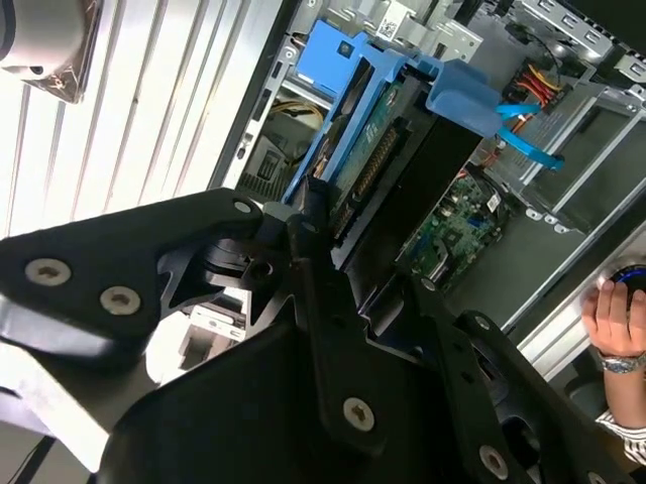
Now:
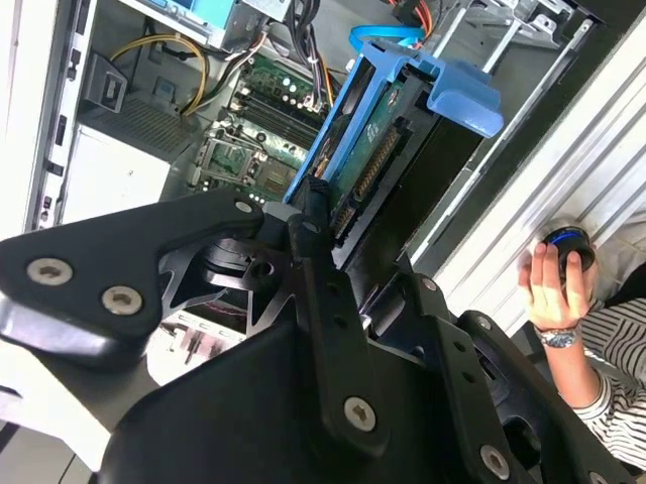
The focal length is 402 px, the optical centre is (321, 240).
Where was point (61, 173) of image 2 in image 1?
hidden
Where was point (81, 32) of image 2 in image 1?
[257, 119]
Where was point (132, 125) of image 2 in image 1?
[268, 187]
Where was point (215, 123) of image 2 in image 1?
hidden
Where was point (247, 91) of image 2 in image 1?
hidden
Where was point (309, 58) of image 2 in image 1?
hidden
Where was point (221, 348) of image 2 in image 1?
hidden
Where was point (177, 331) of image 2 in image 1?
hidden
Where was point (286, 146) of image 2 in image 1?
hidden
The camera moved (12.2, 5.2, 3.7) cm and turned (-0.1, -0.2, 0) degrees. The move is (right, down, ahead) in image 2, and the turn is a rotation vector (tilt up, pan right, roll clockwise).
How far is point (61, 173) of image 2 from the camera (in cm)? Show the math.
Same point in image 1: hidden, so can't triangulate
Depth by eye ≈ 34.0 cm
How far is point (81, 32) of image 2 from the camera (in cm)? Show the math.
Same point in image 1: (257, 119)
Lens distortion: small
Without the rotation = (257, 119) rotated by (0.1, 0.2, 0) degrees = (258, 118)
Parallax in x = 258 - 81 = 177 px
Pixels from centre = 258 - 321 = -63 px
Depth = (focal length · move right - pixels from centre · move ahead) / parallax = (402 · 12.2 - (-63) · 3.7) / 177 = (4904.4 - (-233.1)) / 177 = 5137.5 / 177 = 29.0 cm
